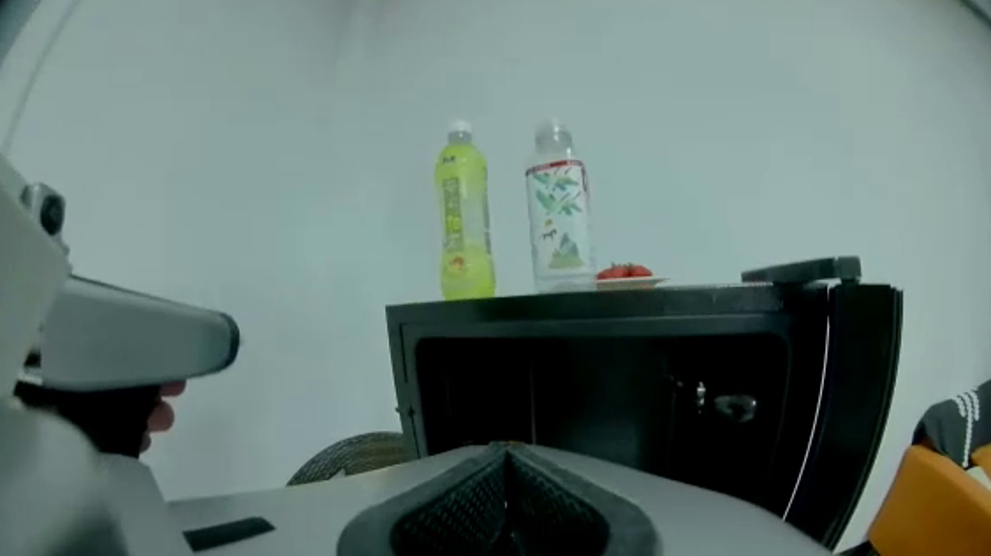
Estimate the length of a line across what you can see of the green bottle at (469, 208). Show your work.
Physical size ≈ 5.1 cm
Opposite edges: (440, 210), (486, 208)
Size in the image = √((486 − 440)² + (210 − 208)²) = 46 px
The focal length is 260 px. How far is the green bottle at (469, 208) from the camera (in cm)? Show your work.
Depth = focal length × physical size ÷ size in the image = 260 × 5.1 ÷ 46 = 28.8 cm
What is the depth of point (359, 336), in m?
0.790
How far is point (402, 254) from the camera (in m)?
0.715
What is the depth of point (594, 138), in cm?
52.3
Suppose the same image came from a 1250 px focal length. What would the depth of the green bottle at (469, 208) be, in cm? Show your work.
Depth = focal length × physical size ÷ size in the image = 1250 × 5.1 ÷ 46 = 138.6 cm
